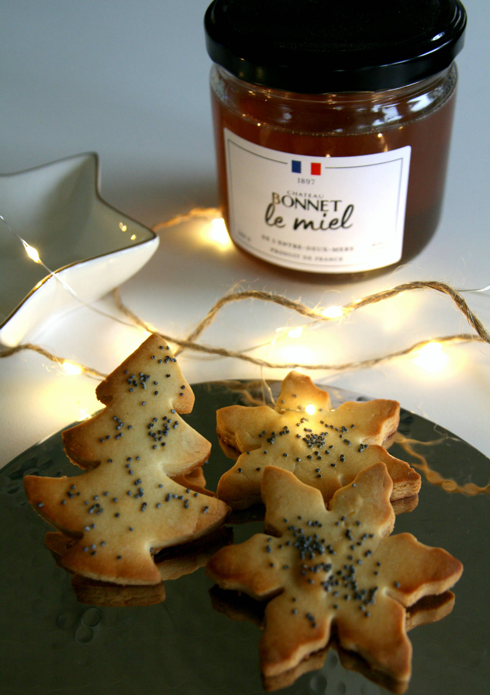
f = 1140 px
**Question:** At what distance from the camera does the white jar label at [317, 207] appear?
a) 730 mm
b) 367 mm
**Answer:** b

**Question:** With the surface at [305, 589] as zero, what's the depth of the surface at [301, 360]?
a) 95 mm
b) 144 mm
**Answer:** a

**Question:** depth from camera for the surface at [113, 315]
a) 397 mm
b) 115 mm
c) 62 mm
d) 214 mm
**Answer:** a

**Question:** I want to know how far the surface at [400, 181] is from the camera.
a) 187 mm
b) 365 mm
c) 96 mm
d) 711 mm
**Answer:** b

